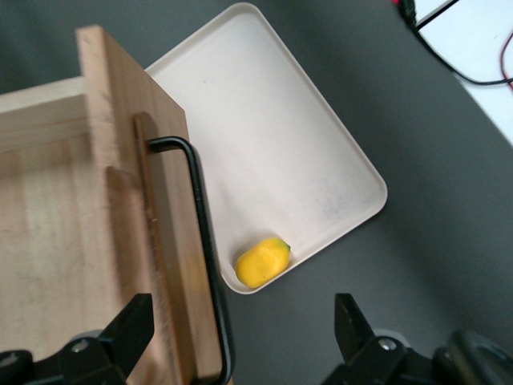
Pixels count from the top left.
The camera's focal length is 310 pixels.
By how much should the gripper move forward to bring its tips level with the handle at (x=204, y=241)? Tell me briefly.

37 mm more.

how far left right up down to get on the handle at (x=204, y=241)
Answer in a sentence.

The offset is 25 mm to the left and 19 mm up.

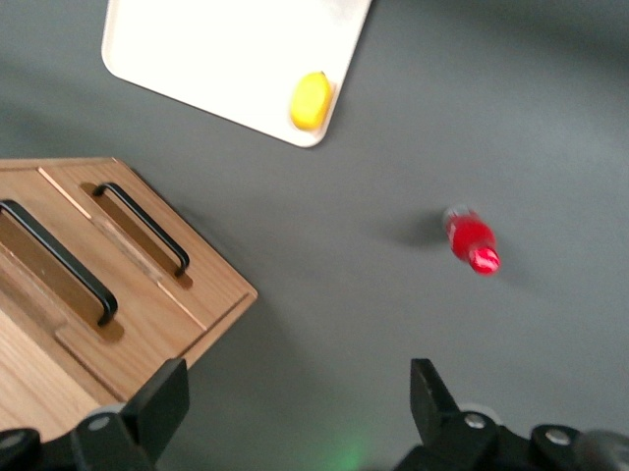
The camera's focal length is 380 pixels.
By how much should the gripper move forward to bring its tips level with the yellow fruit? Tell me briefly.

388 mm more.

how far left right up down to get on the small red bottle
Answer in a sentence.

The offset is 176 mm to the right and 11 mm up.

